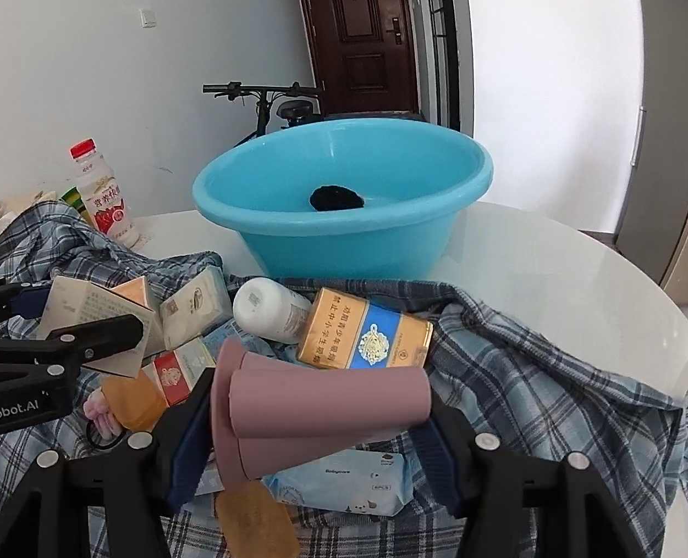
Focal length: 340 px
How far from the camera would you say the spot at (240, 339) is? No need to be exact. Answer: approx. 0.25 meters
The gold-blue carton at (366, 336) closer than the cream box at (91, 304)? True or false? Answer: false
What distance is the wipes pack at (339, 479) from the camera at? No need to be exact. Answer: approx. 0.17 meters
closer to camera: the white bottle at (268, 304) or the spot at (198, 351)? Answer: the white bottle at (268, 304)
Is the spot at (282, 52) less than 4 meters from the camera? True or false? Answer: true
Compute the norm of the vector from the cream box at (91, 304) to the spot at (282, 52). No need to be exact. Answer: approx. 3.06 meters
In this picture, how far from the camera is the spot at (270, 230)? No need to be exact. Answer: approx. 0.22 meters
